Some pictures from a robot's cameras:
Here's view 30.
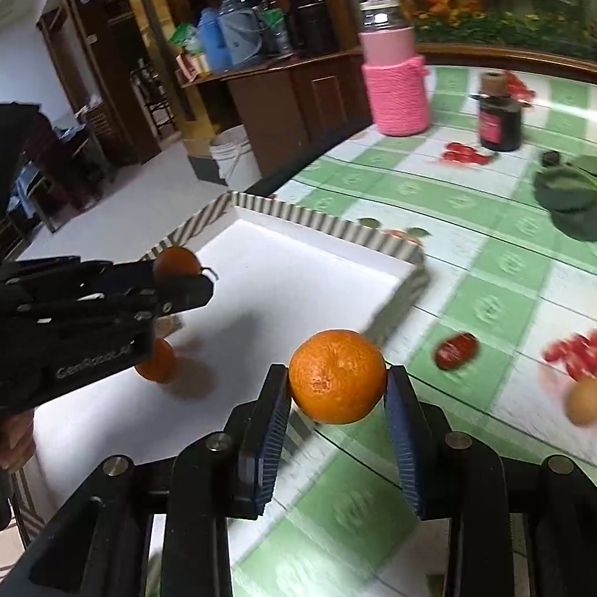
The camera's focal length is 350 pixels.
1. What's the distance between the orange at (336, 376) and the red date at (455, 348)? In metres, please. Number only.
0.112
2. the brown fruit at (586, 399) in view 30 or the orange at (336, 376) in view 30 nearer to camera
orange
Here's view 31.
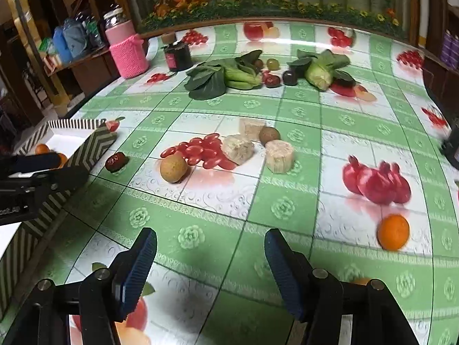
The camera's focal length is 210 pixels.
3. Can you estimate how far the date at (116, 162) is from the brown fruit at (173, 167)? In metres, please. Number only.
0.088
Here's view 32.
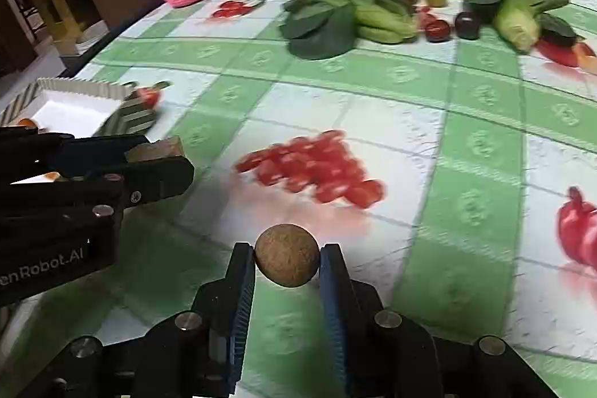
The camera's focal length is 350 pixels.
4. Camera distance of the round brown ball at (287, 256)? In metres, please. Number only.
0.113
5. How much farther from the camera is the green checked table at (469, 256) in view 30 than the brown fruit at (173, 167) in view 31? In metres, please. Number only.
0.058
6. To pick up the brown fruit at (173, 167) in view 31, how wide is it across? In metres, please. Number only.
0.028
